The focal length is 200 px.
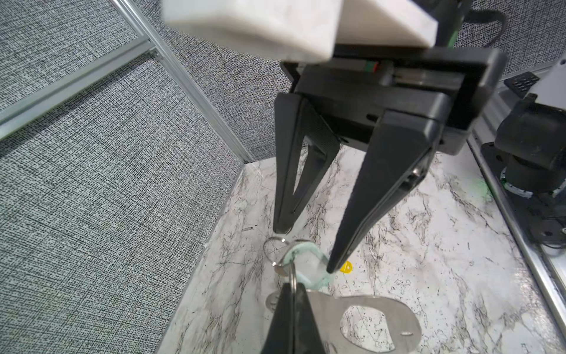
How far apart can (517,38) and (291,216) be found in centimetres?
67.6

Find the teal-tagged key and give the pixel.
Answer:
(308,266)

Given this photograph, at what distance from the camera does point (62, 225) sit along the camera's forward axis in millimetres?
407

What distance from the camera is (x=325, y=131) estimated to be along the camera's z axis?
0.443ft

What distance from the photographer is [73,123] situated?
436mm

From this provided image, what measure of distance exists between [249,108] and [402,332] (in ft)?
2.282

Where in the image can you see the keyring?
[327,303]

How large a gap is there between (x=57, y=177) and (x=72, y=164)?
3.4cm

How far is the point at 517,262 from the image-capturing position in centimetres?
28.7

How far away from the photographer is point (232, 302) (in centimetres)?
46.2

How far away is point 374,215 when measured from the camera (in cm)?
10.8

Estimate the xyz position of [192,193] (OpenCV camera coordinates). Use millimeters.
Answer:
(-334, 37, 665)

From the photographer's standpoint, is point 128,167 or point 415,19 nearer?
point 415,19

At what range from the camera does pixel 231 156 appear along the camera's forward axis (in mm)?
835

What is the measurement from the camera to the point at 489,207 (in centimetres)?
34.3

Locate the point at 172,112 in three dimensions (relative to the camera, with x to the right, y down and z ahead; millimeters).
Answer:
(-385, -210, 638)

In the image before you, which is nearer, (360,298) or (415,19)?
(415,19)

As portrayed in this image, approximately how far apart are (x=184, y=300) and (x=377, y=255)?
50.9 cm

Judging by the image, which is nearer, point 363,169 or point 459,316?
point 363,169
